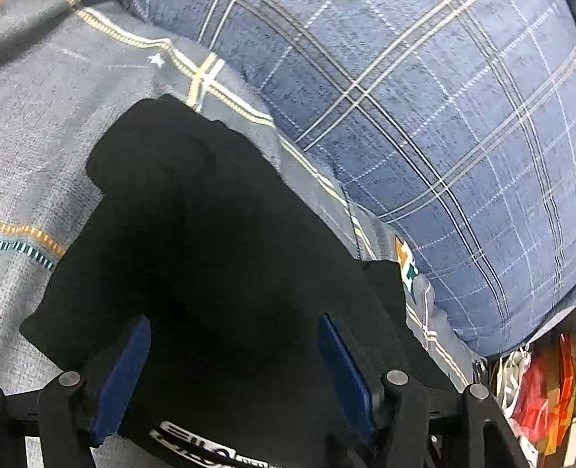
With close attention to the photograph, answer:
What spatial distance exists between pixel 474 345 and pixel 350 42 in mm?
701

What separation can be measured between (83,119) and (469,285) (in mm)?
563

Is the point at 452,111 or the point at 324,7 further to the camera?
the point at 452,111

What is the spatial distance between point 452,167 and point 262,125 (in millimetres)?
229

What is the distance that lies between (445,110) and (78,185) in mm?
339

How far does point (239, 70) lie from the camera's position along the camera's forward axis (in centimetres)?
27.2

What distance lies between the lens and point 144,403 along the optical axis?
10.8 cm

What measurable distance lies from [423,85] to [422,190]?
130 mm

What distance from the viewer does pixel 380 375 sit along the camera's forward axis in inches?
3.25

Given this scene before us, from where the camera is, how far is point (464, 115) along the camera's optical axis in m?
0.280

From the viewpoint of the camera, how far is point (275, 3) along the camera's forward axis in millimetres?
218

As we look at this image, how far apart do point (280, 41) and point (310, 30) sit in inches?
1.21

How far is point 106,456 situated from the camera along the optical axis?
0.336ft

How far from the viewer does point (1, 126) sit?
0.363 ft

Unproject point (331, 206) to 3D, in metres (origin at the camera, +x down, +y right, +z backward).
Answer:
(-0.028, 0.046, -0.313)

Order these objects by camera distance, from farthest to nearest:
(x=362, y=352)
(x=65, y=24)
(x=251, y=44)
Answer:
(x=251, y=44), (x=65, y=24), (x=362, y=352)

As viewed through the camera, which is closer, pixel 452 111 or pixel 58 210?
pixel 58 210

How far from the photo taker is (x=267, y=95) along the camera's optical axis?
0.292 meters

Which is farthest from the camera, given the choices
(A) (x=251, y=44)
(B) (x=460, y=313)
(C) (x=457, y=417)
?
(B) (x=460, y=313)

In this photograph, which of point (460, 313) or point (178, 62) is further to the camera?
point (460, 313)

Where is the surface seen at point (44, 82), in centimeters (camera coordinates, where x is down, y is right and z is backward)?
(-10.7, -15.9, -13.6)

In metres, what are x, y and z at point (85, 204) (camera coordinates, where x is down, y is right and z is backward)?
(-0.017, -0.110, -0.140)

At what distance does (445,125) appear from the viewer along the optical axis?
0.952 ft
